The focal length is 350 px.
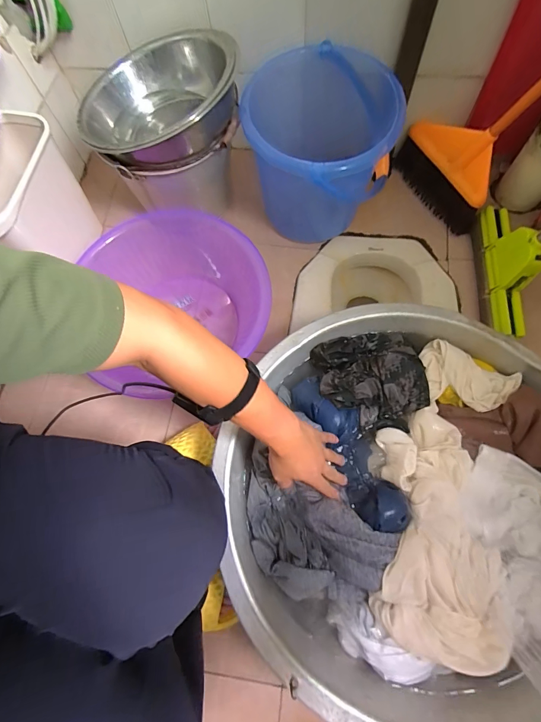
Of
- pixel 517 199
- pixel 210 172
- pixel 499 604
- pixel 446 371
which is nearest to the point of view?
pixel 499 604

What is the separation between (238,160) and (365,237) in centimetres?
45.3

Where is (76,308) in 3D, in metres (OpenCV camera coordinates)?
(-0.146, -0.040, 0.261)

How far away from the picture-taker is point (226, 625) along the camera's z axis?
0.604m

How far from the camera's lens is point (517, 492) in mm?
556

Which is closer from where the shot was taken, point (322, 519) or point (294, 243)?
point (322, 519)

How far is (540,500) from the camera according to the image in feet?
1.817

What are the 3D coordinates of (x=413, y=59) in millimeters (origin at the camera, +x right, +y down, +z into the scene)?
(300, -631, 724)

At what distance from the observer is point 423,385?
0.631 m

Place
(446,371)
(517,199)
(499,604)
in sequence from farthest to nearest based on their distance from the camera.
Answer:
(517,199) → (446,371) → (499,604)

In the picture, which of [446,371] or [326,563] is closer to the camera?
[326,563]

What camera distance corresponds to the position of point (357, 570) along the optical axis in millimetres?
553

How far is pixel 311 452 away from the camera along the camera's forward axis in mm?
502

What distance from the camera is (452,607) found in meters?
0.504

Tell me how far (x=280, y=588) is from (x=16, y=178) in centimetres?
93.5

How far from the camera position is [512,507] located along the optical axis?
541 mm

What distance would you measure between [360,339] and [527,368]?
29.2cm

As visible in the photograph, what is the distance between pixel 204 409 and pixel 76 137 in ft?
2.906

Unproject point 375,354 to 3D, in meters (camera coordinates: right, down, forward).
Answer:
(0.202, -0.013, 0.664)

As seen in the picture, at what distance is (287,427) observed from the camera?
45.0cm

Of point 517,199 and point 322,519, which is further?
point 517,199

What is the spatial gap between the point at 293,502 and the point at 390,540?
0.540 feet

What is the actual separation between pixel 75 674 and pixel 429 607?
1.661 feet
